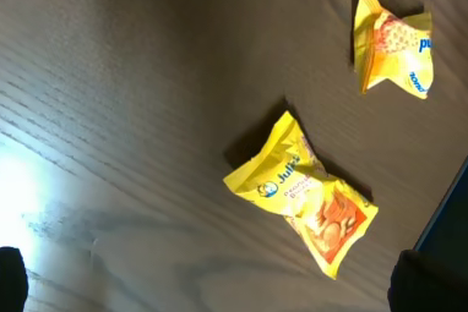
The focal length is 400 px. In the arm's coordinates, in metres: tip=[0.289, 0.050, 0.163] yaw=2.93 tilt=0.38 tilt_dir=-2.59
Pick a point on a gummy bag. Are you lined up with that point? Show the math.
Gummy bag: pixel (282, 181)
Spot straight below the gripper: (128, 129)
Offset right in the image ≈ 0.097 m
Offset up in the image ≈ -0.034 m
Image right, in the arm's axes = (cos(yaw), sin(yaw)) = (cos(2.93), sin(2.93)) = (-0.978, 0.210)
Image up, in the arm's axes = (-sin(yaw), cos(yaw)) = (-0.210, -0.978)
Move = offset right × image right + offset up × image up = 0.097 × (-0.978, 0.210) + (-0.034) × (-0.210, -0.978) = (-0.088, 0.054) m
Target = tip + move = (0.289, 0.050) + (-0.088, 0.054) = (0.201, 0.104) m
Distance to move = √((-0.088)² + 0.054²) = 0.103 m
Lined up (within 0.02 m)? 0.103 ≥ 0.02, so no
